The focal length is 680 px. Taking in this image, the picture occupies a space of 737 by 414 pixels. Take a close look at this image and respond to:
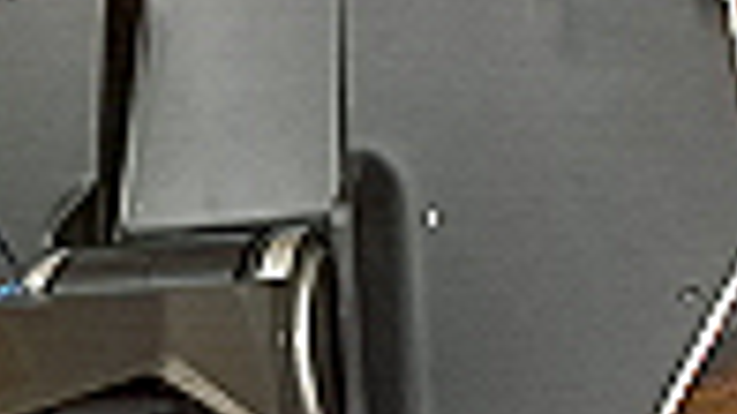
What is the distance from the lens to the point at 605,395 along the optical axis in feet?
1.238

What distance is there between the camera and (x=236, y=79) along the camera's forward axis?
1.661ft

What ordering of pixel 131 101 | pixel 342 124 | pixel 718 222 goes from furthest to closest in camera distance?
pixel 131 101, pixel 342 124, pixel 718 222

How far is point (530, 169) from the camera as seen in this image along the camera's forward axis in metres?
0.409

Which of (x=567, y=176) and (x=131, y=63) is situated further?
(x=131, y=63)

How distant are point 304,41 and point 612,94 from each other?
0.710ft

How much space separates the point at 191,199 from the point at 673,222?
1.031ft

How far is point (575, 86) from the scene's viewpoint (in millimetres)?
412

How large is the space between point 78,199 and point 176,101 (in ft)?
0.342

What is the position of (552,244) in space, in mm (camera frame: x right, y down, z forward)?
(104, 21, 398)

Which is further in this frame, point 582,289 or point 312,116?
point 312,116

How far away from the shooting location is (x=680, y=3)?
40.4 cm

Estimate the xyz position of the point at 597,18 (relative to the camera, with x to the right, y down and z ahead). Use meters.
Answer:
(0.136, -0.113, 0.414)

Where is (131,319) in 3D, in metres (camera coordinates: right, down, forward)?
(-0.087, 0.041, 0.244)

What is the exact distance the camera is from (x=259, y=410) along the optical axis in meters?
0.313

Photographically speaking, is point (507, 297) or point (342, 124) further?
point (342, 124)

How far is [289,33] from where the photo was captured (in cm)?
50.1

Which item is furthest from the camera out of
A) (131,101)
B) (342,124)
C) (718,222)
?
(131,101)

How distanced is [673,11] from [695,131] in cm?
7.2

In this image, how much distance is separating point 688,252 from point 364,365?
187 millimetres

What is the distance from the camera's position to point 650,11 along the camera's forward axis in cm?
40.7

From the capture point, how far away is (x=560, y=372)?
1.259 ft

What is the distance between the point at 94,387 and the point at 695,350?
0.303m
